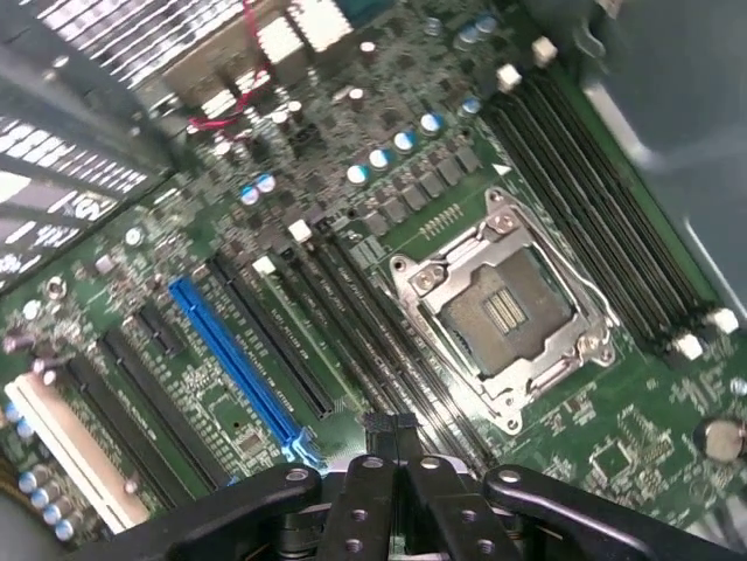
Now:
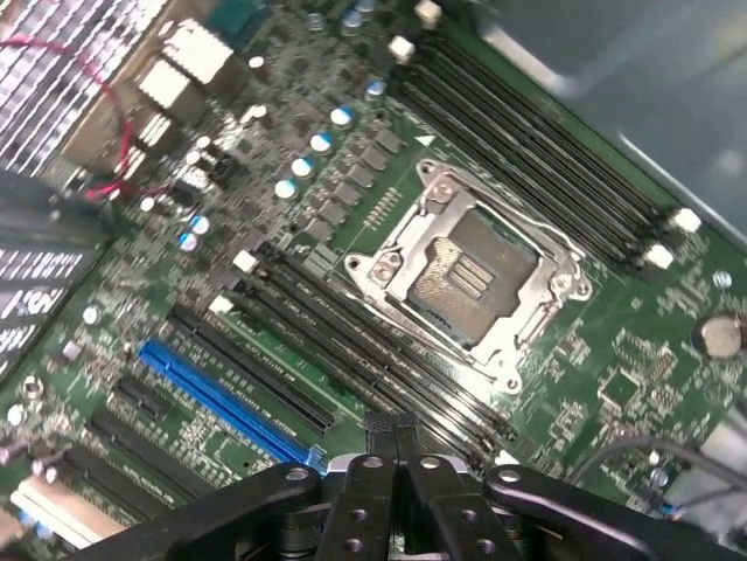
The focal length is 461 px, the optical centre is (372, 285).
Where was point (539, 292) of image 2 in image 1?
[565, 346]
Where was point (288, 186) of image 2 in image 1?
[360, 172]
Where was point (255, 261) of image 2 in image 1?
[309, 233]
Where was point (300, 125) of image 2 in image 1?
[388, 118]
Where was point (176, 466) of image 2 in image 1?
[169, 407]
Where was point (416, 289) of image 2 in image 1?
[450, 307]
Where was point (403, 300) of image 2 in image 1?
[435, 314]
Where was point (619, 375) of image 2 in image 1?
[614, 447]
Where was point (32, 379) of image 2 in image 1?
[57, 280]
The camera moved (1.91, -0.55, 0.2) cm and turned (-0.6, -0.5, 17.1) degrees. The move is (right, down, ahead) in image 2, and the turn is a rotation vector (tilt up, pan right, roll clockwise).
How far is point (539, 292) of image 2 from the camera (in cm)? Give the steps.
In image 1: (565, 346)
Lens distortion: small
Without the rotation = (565, 346) rotated by (0.6, 0.5, -17.1) degrees = (578, 281)
Disparity in x = 578 - 539 = 39 px
Pixels from centre = 578 - 372 = 206 px
Depth = (focal length × move right - pixels from centre × move ahead) / disparity = (461 × 1.91 - 206 × 0.2) / 39 = (880.51 - 41.2) / 39 = 839.31 / 39 = 21.5 cm
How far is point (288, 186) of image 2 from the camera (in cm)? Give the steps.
In image 1: (360, 172)
Lens distortion: small
Without the rotation = (360, 172) rotated by (0.6, 0.5, -17.1) degrees = (330, 175)
Disparity in x = 330 - 288 = 42 px
Pixels from centre = 330 - 372 = -42 px
Depth = (focal length × move right - pixels from centre × move ahead) / disparity = (461 × 1.91 - (-42) × 0.2) / 42 = (880.51 - (-8.4)) / 42 = 888.91 / 42 = 21.2 cm
